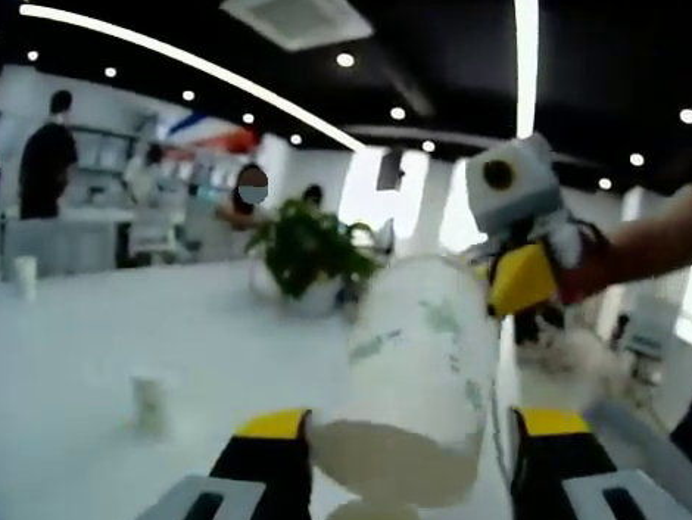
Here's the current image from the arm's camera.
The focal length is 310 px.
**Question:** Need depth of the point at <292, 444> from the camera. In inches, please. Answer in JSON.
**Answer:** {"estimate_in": 3.4}

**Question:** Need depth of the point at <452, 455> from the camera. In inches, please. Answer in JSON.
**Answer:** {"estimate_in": 2.7}

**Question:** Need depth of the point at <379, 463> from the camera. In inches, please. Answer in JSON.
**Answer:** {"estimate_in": 3.0}

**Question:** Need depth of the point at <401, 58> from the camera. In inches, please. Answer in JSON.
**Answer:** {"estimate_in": 111.7}

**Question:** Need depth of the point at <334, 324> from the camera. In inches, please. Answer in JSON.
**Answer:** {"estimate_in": 32.5}

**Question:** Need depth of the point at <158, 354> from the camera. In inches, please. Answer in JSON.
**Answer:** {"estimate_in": 19.0}

